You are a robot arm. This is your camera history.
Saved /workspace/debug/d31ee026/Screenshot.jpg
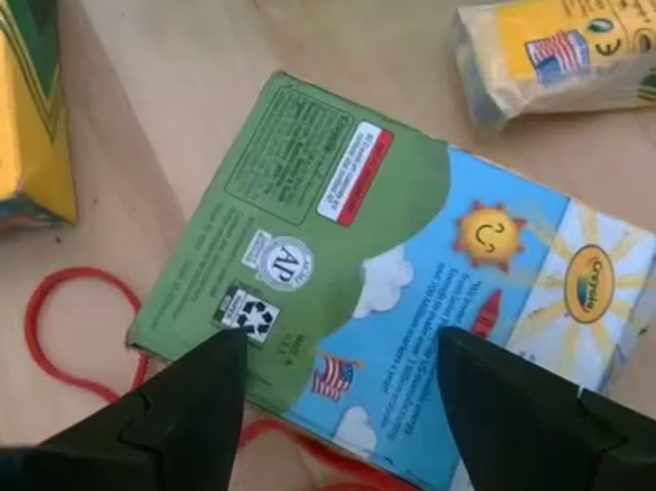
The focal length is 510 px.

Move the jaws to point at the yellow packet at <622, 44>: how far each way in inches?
2.7 inches to the right, 2.5 inches up
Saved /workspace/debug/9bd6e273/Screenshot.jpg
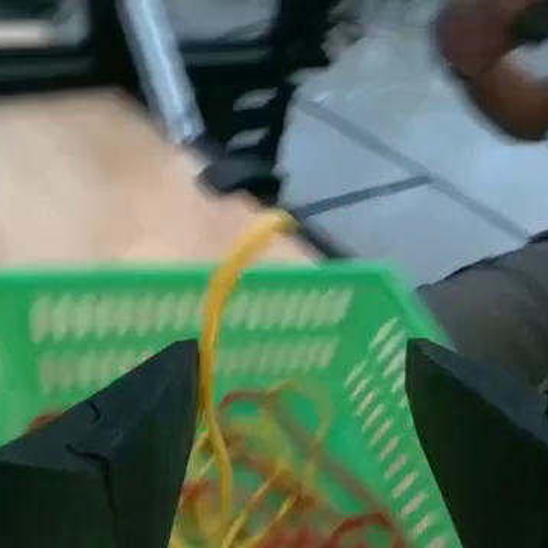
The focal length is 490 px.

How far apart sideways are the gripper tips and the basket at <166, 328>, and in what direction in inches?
1.8 inches to the left
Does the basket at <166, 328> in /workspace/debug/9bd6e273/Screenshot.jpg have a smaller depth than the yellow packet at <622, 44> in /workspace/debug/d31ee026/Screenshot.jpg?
No
